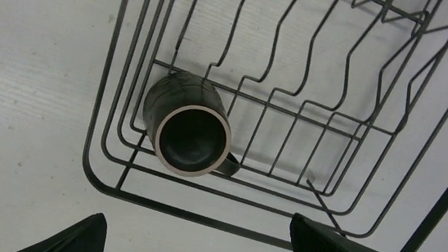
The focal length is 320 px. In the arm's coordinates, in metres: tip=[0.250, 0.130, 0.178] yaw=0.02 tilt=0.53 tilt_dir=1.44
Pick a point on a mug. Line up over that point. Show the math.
Mug: at (185, 116)
Going straight down, the gripper lands at: (186, 158)
Offset right in the image ≈ 0.000 m
Offset up in the image ≈ 0.028 m
Image right, in the arm's axes = (cos(yaw), sin(yaw)) = (cos(0.02), sin(0.02)) = (1.000, 0.020)
Image up, in the arm's axes = (-sin(yaw), cos(yaw)) = (-0.020, 1.000)
Move = offset right * image right + offset up * image up = 0.000 * (1.000, 0.020) + 0.028 * (-0.020, 1.000) = (-0.001, 0.028) m
Goal = tip + move = (0.250, 0.130) + (-0.001, 0.028) = (0.249, 0.158) m
Distance to move = sqrt((-0.001)^2 + 0.028^2) = 0.028 m
Lined up before the move (within 0.02 m)? 0.028 >= 0.02, so no
